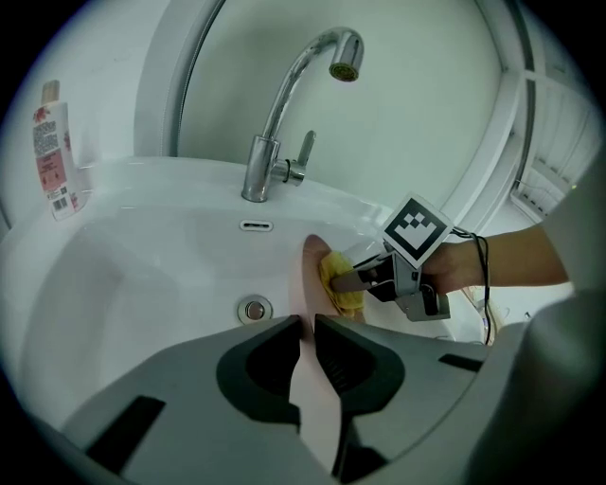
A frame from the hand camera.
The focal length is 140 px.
In the comparison between the spot at x=307, y=185 and the spot at x=254, y=307, the closer to the camera is the spot at x=254, y=307.
Between the spot at x=354, y=163 and the spot at x=192, y=259, the nearer to the camera turns out to be the spot at x=192, y=259.
The straight-line distance between the spot at x=354, y=163 and the spot at x=184, y=278 is 58 cm.
Measured from the camera, the spot at x=202, y=279 is 22 cm away.
